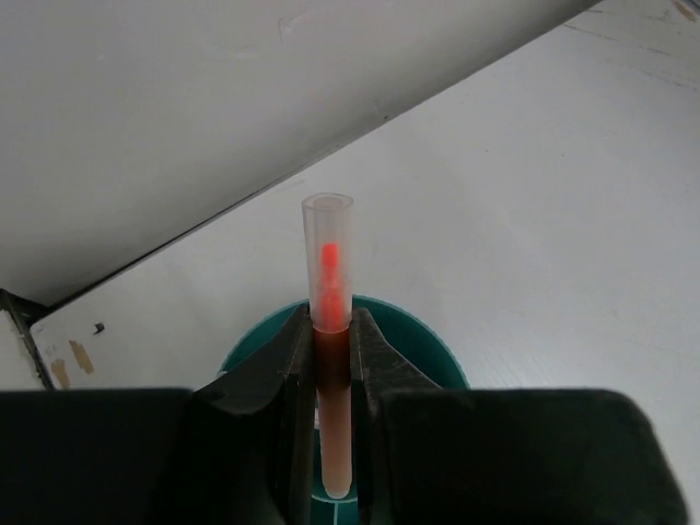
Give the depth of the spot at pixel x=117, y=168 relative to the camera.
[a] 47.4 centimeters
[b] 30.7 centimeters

b

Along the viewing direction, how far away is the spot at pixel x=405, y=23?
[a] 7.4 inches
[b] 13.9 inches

b

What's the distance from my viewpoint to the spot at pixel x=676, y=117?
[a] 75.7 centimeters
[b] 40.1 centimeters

b

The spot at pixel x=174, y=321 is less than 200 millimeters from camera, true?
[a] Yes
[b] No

b

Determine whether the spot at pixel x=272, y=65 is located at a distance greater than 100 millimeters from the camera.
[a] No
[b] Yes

b

